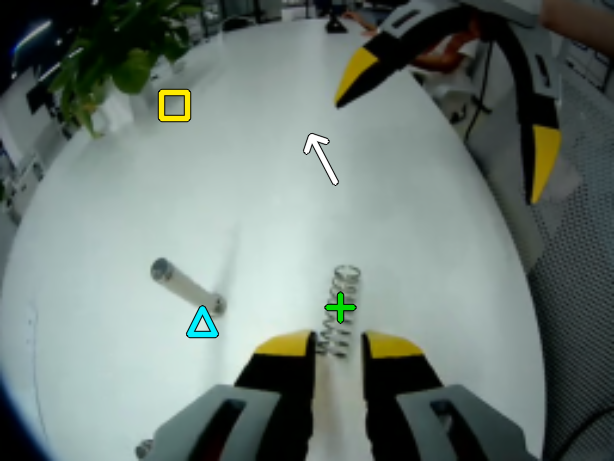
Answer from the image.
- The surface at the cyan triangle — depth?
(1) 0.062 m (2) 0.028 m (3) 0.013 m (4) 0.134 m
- (4) 0.134 m
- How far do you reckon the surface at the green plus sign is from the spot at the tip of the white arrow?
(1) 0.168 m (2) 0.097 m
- (1) 0.168 m
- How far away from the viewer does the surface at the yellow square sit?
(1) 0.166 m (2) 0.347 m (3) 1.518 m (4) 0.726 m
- (2) 0.347 m
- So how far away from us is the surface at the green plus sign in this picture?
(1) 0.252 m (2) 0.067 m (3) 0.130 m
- (3) 0.130 m
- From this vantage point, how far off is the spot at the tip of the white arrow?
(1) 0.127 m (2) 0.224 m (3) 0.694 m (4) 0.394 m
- (2) 0.224 m
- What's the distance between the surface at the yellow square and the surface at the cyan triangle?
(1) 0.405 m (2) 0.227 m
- (1) 0.405 m
